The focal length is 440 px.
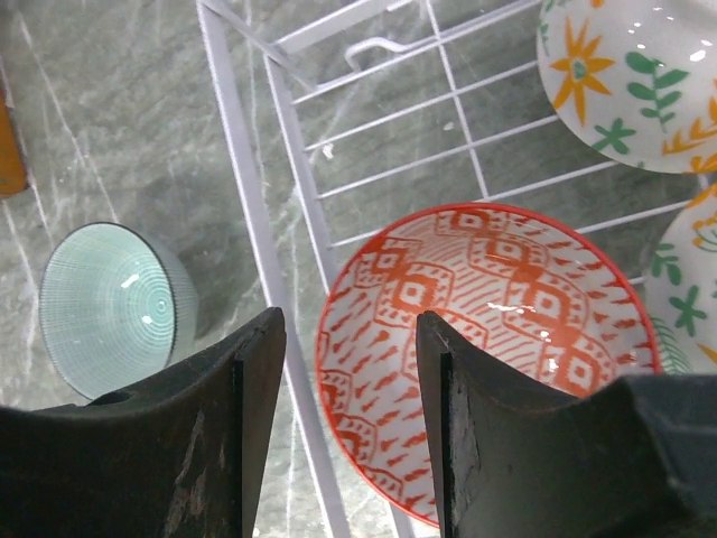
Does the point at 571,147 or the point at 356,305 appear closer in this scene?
the point at 356,305

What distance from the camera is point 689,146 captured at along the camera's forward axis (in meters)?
0.171

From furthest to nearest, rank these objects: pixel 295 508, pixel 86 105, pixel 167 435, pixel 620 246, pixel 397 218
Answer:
1. pixel 86 105
2. pixel 295 508
3. pixel 397 218
4. pixel 620 246
5. pixel 167 435

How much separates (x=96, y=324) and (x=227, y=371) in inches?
10.49

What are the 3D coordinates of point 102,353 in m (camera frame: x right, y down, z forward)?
(-0.180, 0.060, 0.297)

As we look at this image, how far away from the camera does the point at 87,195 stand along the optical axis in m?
0.349

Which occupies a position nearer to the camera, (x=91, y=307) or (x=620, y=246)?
(x=620, y=246)

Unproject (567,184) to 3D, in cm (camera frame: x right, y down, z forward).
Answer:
(10.8, -4.4, 23.6)

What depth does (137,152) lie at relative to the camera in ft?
1.089

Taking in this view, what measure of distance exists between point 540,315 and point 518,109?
124 mm

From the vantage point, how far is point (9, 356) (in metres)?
0.386

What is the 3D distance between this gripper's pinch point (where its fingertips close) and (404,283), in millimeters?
39

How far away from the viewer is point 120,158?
0.337 meters

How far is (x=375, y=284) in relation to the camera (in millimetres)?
177

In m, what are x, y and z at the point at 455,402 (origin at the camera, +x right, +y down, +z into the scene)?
(0.016, 0.025, 0.079)

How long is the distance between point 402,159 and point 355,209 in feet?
0.137

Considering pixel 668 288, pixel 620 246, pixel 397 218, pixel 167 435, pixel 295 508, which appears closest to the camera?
pixel 167 435

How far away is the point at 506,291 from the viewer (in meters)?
0.185

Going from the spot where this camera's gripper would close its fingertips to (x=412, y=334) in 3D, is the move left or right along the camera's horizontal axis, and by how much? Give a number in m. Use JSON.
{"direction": "right", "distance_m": 0.022}

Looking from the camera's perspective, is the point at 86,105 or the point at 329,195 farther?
the point at 86,105

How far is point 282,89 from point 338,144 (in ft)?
0.181

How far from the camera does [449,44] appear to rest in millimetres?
255

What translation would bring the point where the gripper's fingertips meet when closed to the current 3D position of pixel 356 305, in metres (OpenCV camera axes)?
(-0.001, -0.001, 0.026)

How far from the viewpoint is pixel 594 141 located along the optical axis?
0.188 m

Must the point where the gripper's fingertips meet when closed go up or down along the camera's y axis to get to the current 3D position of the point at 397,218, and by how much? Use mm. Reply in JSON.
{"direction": "up", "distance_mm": 46}

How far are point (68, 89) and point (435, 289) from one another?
1.156 feet

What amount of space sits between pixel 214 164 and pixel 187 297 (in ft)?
0.327
